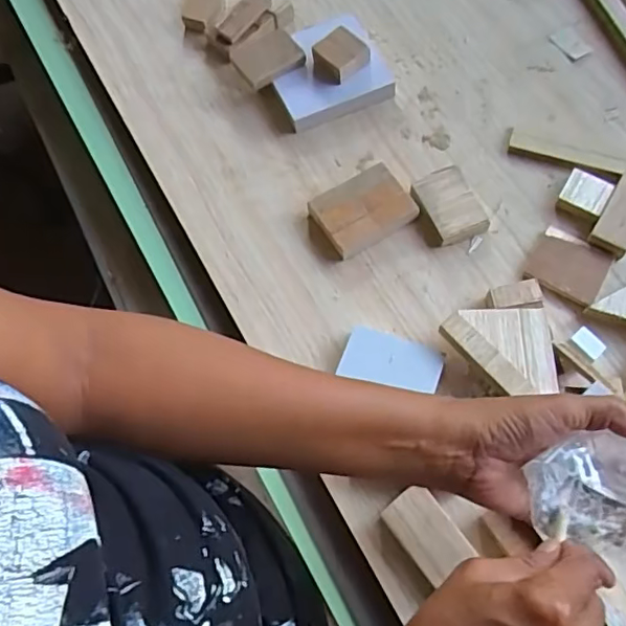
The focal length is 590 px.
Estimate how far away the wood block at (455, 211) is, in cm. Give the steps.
Endpoints: (437, 170), (464, 240)
True span ≈ 6.9 cm
Span in the image = √((464 − 437)² + (240 − 170)²) = 75 px
Distance = focal length × true span / span in the image = 590 × 6.9 / 75 = 54.3 cm
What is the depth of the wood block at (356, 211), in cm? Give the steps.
Endpoints: (323, 234), (402, 185)
True span ≈ 8.4 cm
Span in the image = √((402 − 323)² + (234 − 185)²) = 93 px
Distance = focal length × true span / span in the image = 590 × 8.4 / 93 = 53.3 cm
